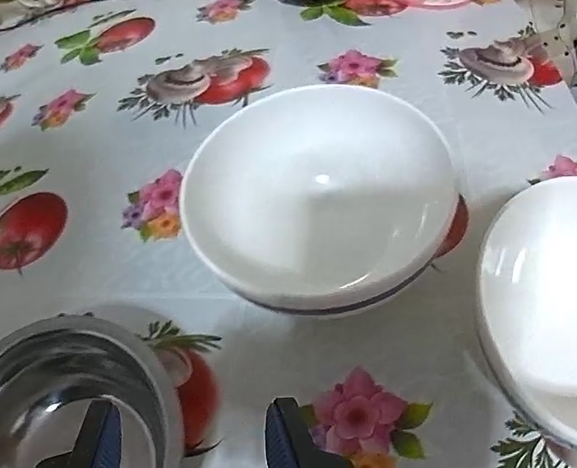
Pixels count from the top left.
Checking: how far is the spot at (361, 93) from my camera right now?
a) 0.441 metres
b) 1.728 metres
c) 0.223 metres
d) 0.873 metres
c)

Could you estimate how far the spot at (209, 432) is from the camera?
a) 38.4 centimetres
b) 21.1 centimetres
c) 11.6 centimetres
b)

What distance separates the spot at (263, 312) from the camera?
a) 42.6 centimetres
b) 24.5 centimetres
b)

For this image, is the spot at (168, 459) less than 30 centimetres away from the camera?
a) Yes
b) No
a)

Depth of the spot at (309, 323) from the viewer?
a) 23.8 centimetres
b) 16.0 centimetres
a)

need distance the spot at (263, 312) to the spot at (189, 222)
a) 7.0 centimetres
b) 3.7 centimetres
a)

